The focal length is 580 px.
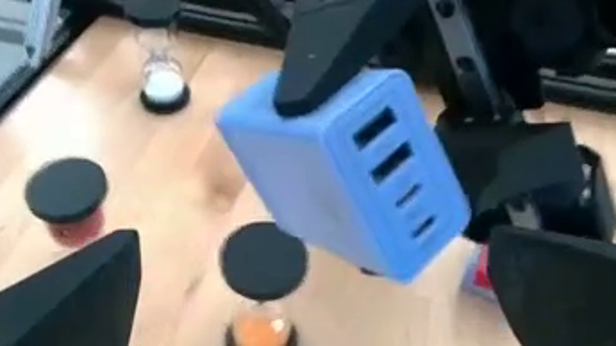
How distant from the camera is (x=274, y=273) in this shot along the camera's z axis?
295mm

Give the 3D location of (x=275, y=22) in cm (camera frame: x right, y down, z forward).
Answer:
(-3.3, -15.2, 57.5)

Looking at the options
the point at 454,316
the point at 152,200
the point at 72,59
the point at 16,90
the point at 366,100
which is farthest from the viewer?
the point at 72,59

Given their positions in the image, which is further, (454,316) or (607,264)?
(454,316)

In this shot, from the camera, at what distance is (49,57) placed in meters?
0.569

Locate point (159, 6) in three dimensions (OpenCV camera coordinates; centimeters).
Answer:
(-12.1, -13.6, 45.9)

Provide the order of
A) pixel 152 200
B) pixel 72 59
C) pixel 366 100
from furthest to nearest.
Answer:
pixel 72 59, pixel 152 200, pixel 366 100

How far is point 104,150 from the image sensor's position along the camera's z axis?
48.2 centimetres

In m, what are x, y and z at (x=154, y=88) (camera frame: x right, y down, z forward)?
(-0.140, -0.077, 0.514)

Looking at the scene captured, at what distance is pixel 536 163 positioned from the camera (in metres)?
0.173

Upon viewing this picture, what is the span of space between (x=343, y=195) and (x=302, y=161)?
1.3cm

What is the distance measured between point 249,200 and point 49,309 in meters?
0.385

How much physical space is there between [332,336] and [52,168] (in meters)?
0.205

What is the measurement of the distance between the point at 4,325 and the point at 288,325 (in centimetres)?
30.7

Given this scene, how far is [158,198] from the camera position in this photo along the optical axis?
0.450 meters

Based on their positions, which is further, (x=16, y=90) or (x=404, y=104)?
(x=16, y=90)

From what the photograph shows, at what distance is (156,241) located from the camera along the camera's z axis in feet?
1.384

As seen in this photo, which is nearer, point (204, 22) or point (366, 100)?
point (366, 100)

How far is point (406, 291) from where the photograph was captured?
407mm

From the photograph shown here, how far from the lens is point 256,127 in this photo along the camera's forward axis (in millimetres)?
142

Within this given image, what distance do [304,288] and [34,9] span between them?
1.322 feet

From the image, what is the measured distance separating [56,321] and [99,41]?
22.54 inches

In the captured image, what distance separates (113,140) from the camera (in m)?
0.491
